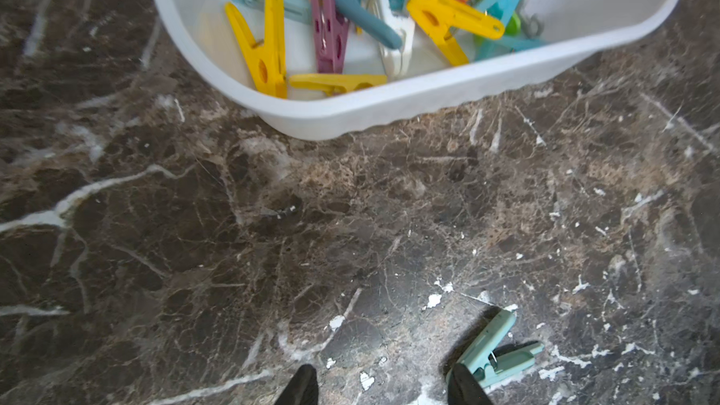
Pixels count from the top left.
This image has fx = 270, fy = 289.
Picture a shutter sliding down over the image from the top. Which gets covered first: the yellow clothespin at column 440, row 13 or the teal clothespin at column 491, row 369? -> the yellow clothespin
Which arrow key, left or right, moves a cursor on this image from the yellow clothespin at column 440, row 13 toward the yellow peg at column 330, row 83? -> left
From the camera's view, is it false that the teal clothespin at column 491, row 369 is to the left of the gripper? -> yes
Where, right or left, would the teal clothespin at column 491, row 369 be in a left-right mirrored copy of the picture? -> left
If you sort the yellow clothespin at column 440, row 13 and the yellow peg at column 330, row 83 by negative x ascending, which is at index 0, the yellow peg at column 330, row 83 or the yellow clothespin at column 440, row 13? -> the yellow clothespin
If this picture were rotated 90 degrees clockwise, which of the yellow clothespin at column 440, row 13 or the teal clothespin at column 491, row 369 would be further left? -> the teal clothespin
